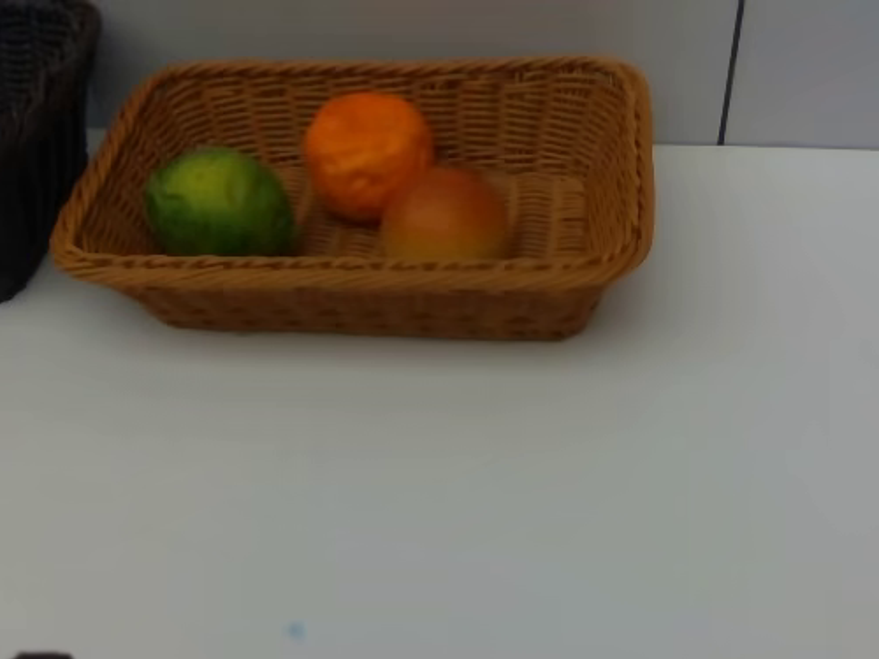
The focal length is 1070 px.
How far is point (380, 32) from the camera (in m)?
0.66
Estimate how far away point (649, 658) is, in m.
0.43
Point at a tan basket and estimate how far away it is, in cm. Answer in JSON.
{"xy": [556, 127], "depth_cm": 64.4}
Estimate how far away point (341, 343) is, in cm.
57.2
